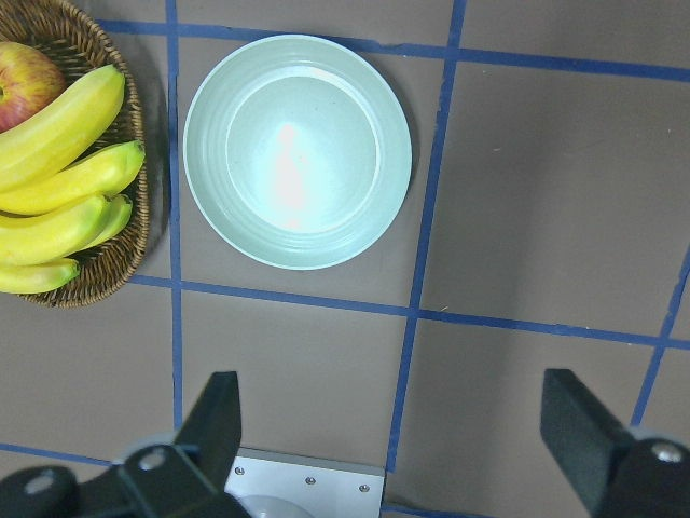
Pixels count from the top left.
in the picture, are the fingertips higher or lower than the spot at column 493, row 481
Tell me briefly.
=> In the picture, the fingertips appear higher than the spot at column 493, row 481.
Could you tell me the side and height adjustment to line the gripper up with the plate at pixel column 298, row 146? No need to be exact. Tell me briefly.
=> 7 centimeters left and 8 centimeters up, roughly.
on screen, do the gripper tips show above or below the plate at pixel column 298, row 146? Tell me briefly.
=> The gripper tips appear below the plate at pixel column 298, row 146 in the frame.
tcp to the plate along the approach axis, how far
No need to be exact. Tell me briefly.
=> Around 30 centimeters forward.
